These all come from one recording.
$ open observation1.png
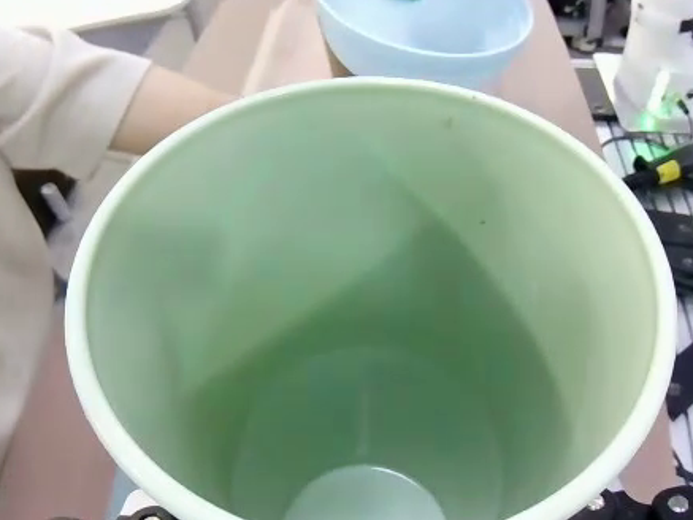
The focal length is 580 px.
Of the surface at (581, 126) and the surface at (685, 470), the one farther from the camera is the surface at (581, 126).
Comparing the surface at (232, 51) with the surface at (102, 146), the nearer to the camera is the surface at (102, 146).
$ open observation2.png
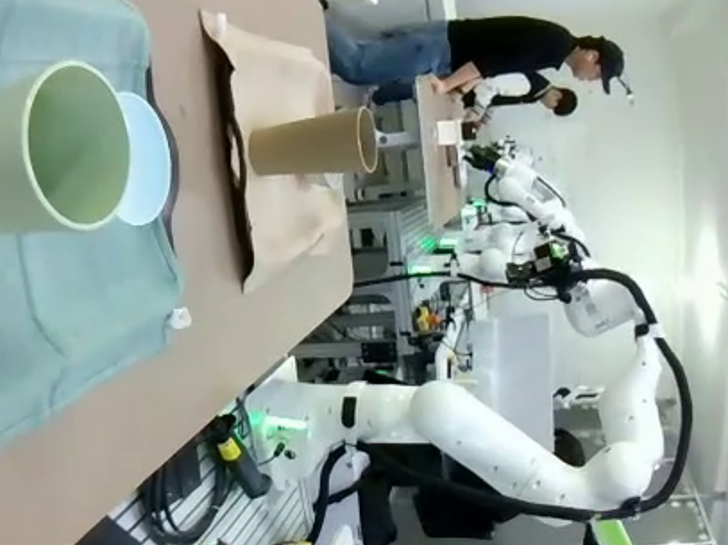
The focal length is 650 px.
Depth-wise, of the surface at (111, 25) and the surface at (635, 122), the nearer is the surface at (111, 25).
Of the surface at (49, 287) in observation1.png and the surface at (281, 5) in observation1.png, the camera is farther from the surface at (281, 5) in observation1.png.
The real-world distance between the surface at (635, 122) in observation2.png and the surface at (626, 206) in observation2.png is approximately 63.1 centimetres.
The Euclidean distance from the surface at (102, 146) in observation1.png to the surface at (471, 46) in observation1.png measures 33.2 centimetres.
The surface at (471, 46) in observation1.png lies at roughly 29.7 centimetres from the camera.
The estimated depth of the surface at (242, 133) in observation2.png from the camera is 82.9 centimetres.
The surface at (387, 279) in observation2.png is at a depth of 258.5 centimetres.
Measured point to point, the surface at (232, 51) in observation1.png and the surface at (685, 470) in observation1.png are 85.6 centimetres apart.
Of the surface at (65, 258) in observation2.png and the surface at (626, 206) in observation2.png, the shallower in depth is the surface at (65, 258) in observation2.png.
